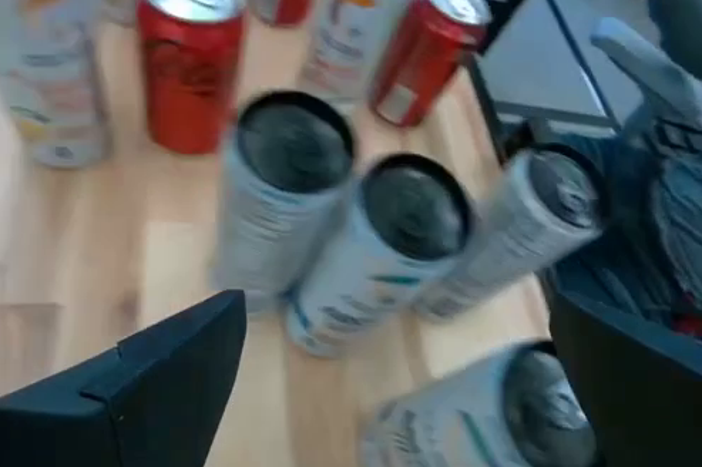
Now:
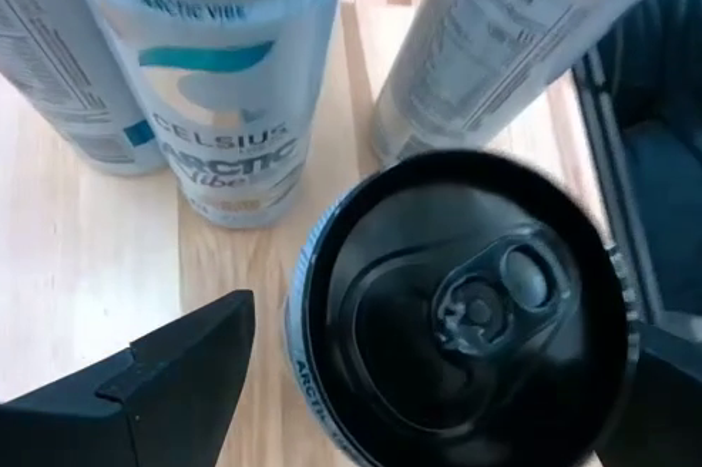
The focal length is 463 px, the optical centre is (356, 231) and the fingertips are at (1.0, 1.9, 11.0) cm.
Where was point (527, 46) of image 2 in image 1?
[525, 258]
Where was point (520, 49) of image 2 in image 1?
[522, 259]
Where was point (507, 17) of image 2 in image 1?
[518, 246]
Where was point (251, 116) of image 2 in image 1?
[388, 300]
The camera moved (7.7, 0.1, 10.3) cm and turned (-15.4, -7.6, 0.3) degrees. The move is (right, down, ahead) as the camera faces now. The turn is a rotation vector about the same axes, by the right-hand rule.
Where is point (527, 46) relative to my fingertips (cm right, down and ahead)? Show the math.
Match in image 1: (525, 258)
Lens distortion: small
Without the rotation = (525, 258) rotated by (15.4, 7.6, -0.3) degrees = (603, 128)
Shift in y = 128 - 46 = 82 px
Pixels from centre = 128 - 231 = -103 px
Depth = (focal length * move down - pixels from centre * move ahead) / shift = (463 * 0.1 - (-103) * 10.3) / 82 = (46.3 - (-1060.9)) / 82 = 1107.2 / 82 = 13.5 cm
Right of the camera = (x - centre x) * depth / focal length = (527 - 356) * 13.5 / 463 = 5.0 cm
Down from the camera = (y - centre y) * depth / focal length = (46 - 231) * 13.5 / 463 = -5.4 cm
From the fingertips = (right, down, depth) - fingertips = (5.0, -5.4, 13.5) - (1.0, 1.9, 11.0) = (4.0, -7.3, 2.5) cm
Between the fingers? no
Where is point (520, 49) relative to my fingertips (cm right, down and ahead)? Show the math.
Match in image 1: (522, 259)
Lens distortion: small
Without the rotation = (522, 259) rotated by (15.4, 7.6, -0.3) degrees = (600, 130)
Shift in y = 130 - 49 = 81 px
Pixels from centre = 130 - 231 = -101 px
Depth = (focal length * move down - pixels from centre * move ahead) / shift = (463 * 0.1 - (-101) * 10.3) / 81 = (46.3 - (-1040.3)) / 81 = 1086.6 / 81 = 13.4 cm
Right of the camera = (x - centre x) * depth / focal length = (520 - 356) * 13.4 / 463 = 4.7 cm
Down from the camera = (y - centre y) * depth / focal length = (49 - 231) * 13.4 / 463 = -5.3 cm
From the fingertips = (right, down, depth) - fingertips = (4.7, -5.3, 13.4) - (1.0, 1.9, 11.0) = (3.7, -7.2, 2.4) cm
Between the fingers? no
